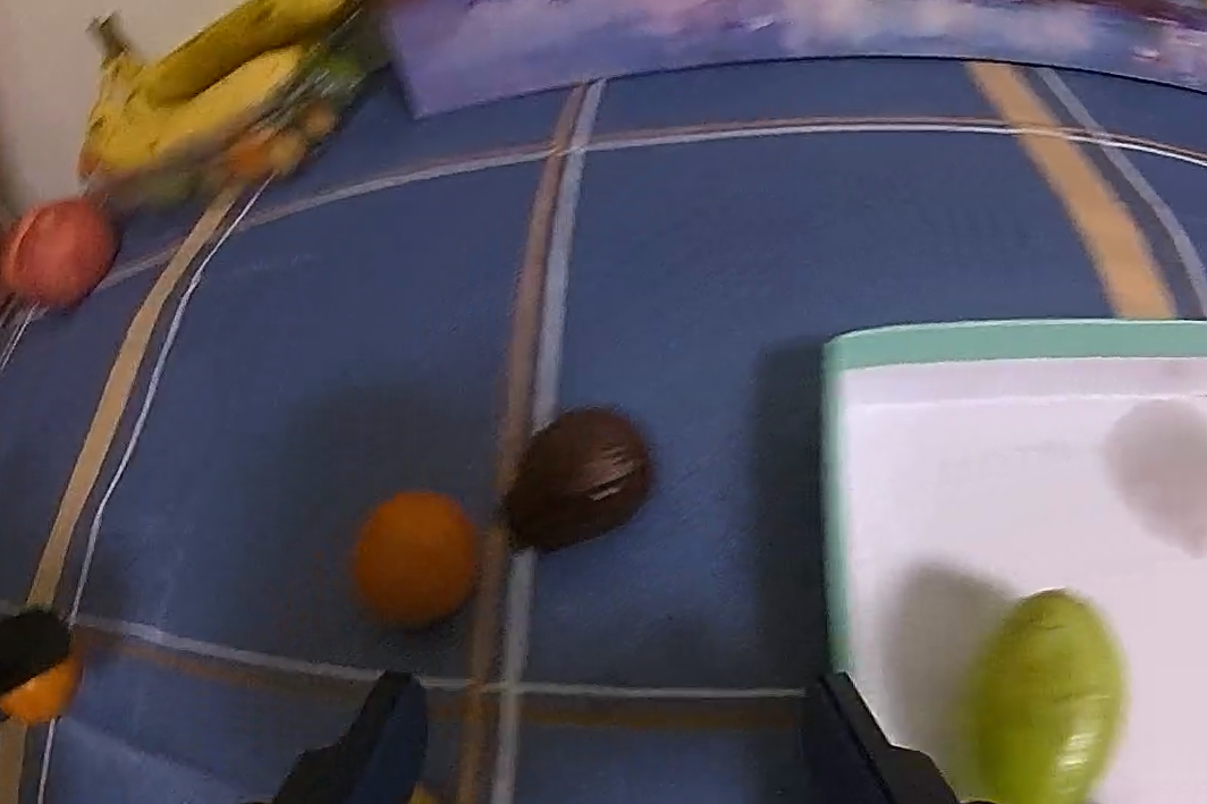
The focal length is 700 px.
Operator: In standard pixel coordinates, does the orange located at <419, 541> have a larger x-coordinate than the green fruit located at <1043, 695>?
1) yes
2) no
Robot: 2
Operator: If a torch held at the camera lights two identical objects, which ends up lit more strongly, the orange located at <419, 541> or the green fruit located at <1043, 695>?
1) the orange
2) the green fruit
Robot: 2
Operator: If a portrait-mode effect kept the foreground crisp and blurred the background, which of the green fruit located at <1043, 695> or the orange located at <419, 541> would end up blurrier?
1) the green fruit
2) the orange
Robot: 2
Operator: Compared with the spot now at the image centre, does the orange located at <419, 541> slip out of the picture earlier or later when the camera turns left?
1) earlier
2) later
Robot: 2
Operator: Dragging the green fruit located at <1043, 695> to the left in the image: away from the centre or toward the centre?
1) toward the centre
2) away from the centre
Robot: 1
